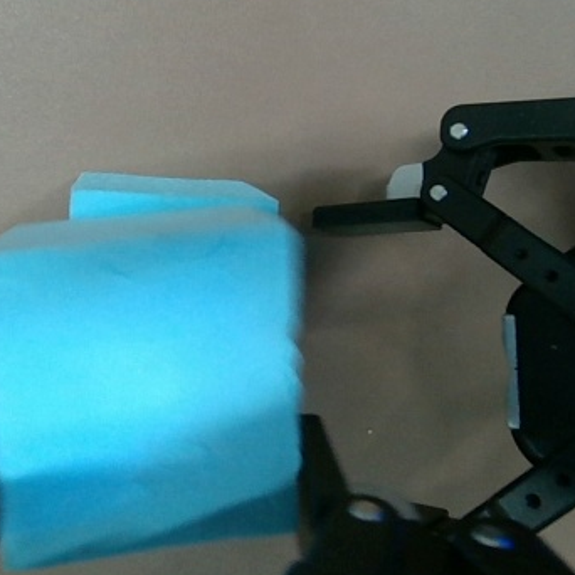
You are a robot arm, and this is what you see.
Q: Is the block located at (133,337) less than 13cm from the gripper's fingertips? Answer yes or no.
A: Yes.
